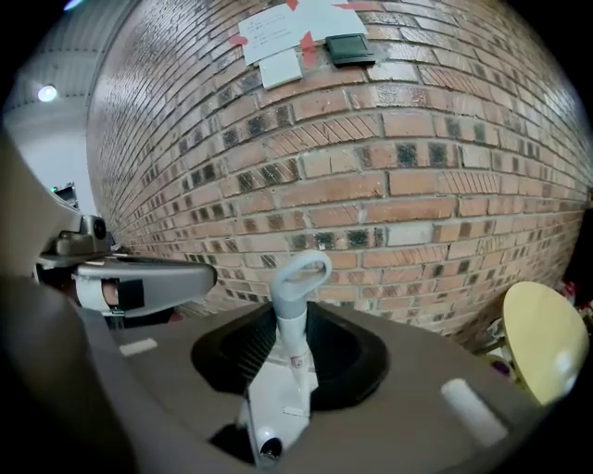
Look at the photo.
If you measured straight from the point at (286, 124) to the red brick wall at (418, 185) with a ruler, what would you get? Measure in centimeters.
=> 31.2
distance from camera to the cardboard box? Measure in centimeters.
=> No cardboard box in this image
